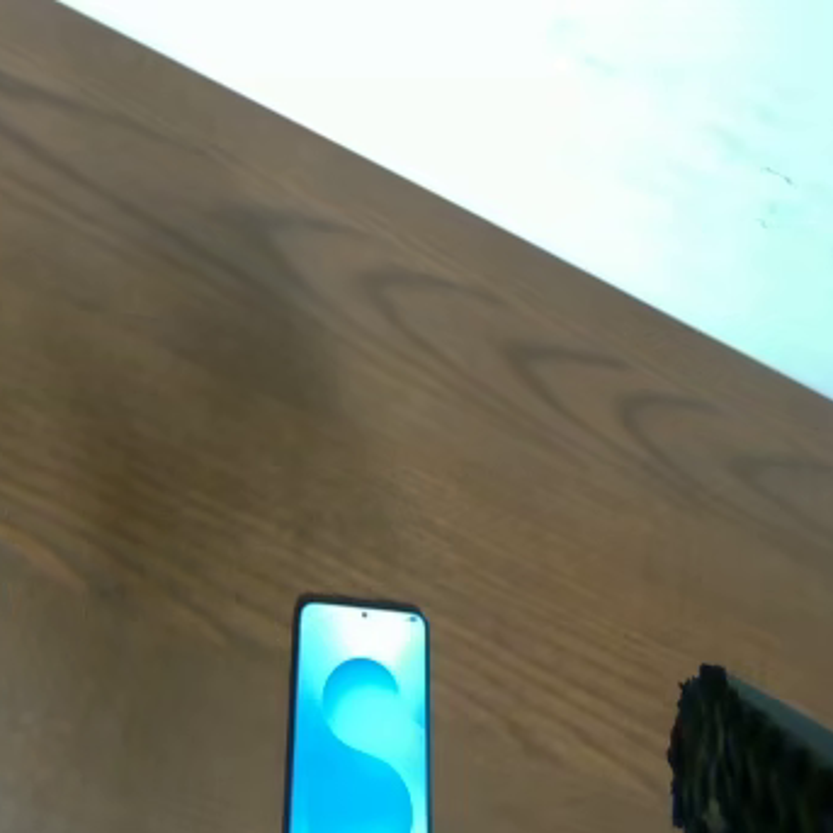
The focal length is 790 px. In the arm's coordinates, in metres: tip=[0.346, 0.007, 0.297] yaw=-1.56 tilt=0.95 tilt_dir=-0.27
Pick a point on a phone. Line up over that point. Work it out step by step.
Phone: at (358, 724)
Where the gripper would land: (71, 779)
Error right in the picture ≈ 0.136 m
Error up in the picture ≈ 0.029 m
Picture right, in the arm's axes = (cos(yaw), sin(yaw)) = (cos(-1.56), sin(-1.56)) = (0.011, -1.000)
Picture up, in the arm's axes = (-sin(yaw), cos(yaw)) = (1.000, 0.011)
Move = error right * picture right + error up * picture up = 0.136 * (0.011, -1.000) + 0.029 * (1.000, 0.011) = (0.030, -0.136) m
New position = tip + move = (0.346, 0.007) + (0.030, -0.136) = (0.376, -0.129) m
Length of the move = sqrt(0.030^2 + (-0.136)^2) = 0.139 m
Already lined up (within 0.02 m)? 0.139 >= 0.02, so no
